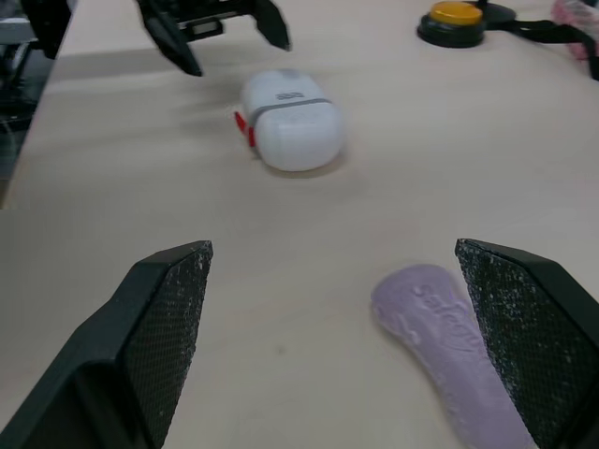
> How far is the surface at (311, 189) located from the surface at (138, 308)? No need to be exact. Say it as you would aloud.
Eight inches.
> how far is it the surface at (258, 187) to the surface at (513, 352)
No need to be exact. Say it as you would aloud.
Eight inches.
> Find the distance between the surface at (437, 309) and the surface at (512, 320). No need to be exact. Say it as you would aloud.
Five inches.
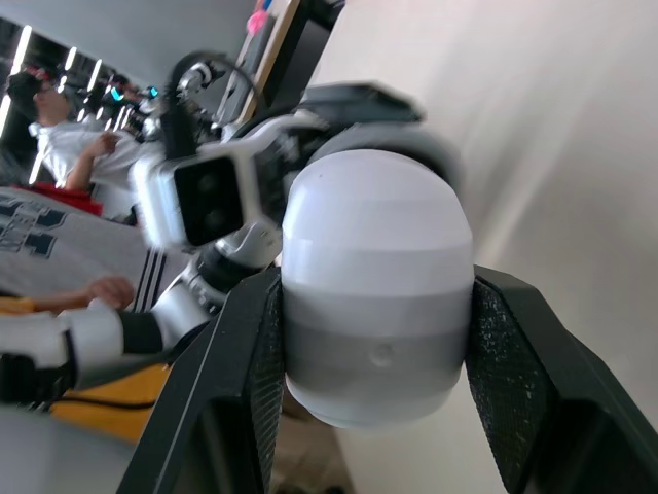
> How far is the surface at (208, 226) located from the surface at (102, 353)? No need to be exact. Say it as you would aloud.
Nine inches.
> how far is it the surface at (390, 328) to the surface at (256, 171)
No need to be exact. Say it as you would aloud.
Five inches.
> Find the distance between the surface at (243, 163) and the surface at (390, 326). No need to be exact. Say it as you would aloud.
Five inches.
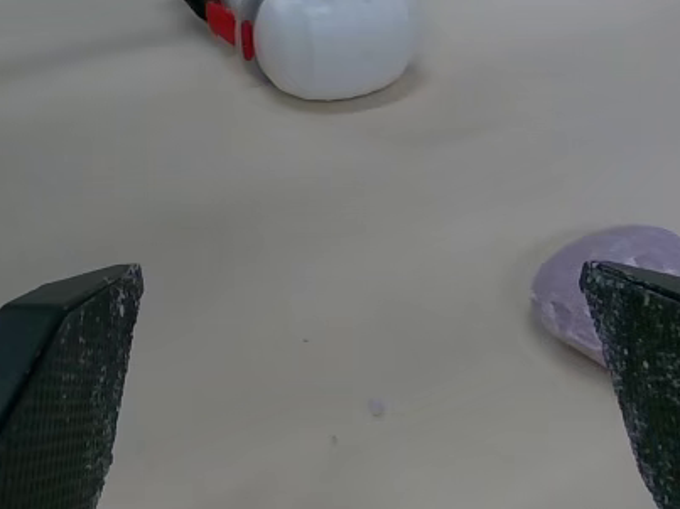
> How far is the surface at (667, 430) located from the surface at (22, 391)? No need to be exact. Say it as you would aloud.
Three inches.
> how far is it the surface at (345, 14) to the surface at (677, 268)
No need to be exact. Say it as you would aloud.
Six inches.
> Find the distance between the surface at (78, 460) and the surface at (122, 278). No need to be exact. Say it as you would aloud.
One inch.
